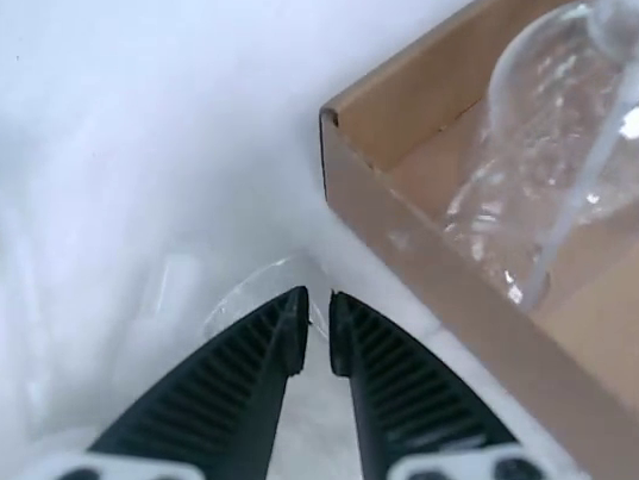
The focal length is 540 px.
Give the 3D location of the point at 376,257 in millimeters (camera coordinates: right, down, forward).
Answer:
(18, 6, 165)

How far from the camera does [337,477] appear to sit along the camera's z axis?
14.6 cm

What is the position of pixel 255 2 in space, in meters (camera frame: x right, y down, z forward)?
(-0.024, -0.087, 0.197)

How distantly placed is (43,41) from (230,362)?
0.151 metres

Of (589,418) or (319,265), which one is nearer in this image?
(589,418)

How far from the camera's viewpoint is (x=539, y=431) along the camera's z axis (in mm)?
140

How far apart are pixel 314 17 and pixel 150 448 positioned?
0.162 meters

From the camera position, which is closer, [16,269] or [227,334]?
[227,334]

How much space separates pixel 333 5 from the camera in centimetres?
19.7

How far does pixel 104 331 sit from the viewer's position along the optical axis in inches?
6.21

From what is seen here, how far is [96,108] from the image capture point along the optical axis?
0.183 meters

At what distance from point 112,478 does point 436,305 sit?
0.319ft

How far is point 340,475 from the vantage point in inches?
5.74

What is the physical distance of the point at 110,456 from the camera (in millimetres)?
78

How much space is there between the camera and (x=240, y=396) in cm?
9.6

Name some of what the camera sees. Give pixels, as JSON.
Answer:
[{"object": "clear bottle", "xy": [590, 107]}]

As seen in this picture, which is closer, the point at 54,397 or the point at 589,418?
the point at 589,418

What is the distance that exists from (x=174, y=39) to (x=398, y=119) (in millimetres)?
89
